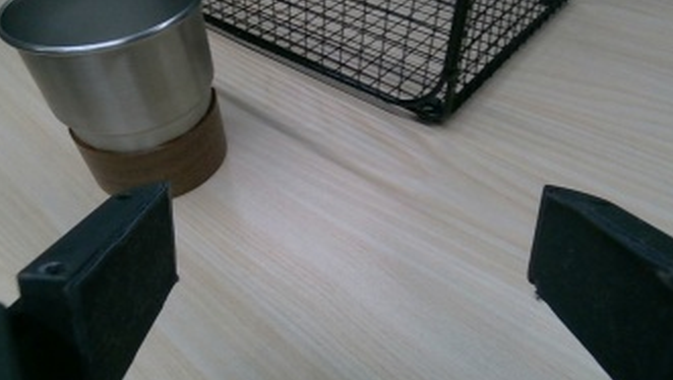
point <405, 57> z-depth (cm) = 28.6
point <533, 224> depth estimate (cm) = 20.0
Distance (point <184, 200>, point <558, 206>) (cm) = 16.6
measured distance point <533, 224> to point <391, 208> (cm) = 6.2
